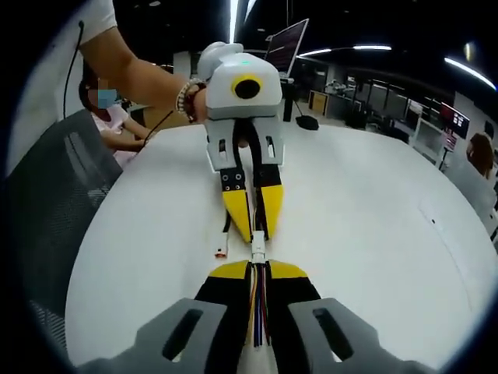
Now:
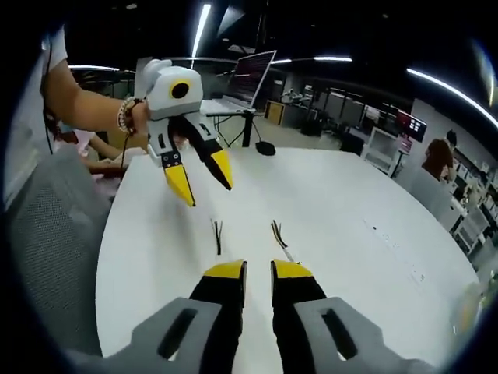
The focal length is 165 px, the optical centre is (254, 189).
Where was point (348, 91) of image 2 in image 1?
[389, 83]
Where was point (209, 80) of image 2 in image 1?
hidden
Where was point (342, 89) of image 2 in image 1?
[384, 81]
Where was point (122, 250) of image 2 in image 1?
[116, 215]
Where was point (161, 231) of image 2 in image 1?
[164, 197]
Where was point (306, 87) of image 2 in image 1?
[349, 79]
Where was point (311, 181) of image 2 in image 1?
[360, 158]
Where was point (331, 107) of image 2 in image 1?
[374, 100]
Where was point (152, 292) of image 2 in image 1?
[128, 268]
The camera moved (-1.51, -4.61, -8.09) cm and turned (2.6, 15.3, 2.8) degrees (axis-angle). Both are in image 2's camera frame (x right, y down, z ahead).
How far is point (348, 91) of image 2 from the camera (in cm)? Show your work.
In image 1: (389, 83)
Lens distortion: too large to triangulate
Depth: about 378.6 cm
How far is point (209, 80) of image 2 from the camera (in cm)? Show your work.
In image 1: hidden, so can't triangulate
Depth: about 477.7 cm
